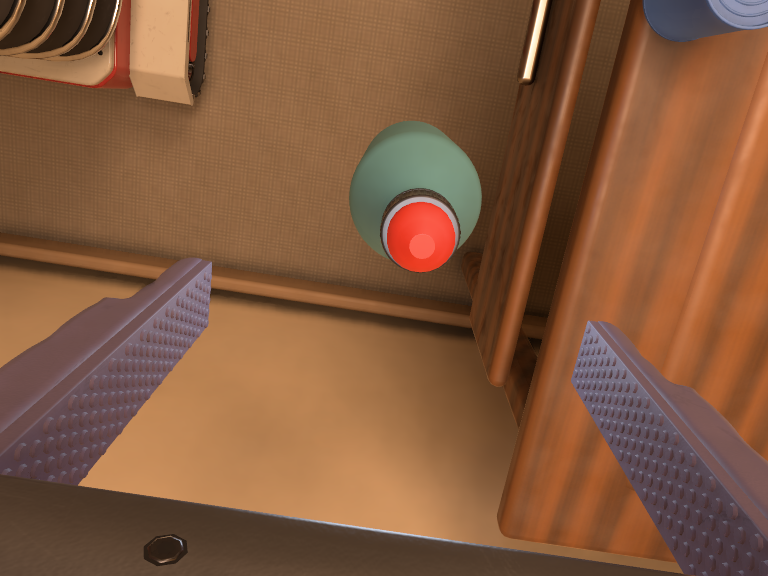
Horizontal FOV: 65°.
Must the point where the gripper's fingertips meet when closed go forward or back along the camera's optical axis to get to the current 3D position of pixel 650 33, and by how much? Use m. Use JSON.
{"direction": "forward", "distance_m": 0.219}

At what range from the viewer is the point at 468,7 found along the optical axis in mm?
1166

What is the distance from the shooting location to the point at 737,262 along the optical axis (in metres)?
0.472

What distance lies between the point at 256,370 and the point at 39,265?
643mm

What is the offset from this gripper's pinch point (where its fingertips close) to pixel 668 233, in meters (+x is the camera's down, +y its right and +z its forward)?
(-0.055, 0.219, 0.263)

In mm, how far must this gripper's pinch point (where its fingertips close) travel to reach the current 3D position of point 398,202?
62

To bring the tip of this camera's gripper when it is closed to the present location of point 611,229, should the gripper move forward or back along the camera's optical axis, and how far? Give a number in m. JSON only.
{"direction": "forward", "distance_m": 0.263}

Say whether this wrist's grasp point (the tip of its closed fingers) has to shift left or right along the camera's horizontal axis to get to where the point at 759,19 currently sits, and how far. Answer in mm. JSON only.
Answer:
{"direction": "right", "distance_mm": 212}

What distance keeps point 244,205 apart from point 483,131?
1.742ft

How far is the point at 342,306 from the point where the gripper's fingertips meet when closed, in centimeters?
107.6

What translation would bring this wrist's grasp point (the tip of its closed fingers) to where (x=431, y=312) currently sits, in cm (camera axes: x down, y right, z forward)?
(4.0, 9.7, 107.2)

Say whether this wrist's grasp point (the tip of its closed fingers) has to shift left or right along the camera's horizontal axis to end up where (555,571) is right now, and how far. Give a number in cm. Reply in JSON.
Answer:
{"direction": "right", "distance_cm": 1.7}

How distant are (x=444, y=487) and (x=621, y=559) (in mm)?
223

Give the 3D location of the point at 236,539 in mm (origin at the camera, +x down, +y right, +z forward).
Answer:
(30, -17, 71)

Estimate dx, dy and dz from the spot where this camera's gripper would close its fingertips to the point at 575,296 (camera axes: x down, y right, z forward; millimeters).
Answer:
(-5, 152, 281)

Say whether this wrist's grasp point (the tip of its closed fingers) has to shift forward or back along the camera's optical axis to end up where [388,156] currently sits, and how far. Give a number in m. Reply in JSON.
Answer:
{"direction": "forward", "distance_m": 0.098}

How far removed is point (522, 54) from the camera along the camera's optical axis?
0.566m

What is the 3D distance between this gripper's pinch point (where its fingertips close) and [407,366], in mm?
915

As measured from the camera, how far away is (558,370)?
0.510 metres

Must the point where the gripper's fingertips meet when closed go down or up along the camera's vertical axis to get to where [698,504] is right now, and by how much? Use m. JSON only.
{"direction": "down", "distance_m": 0.034}
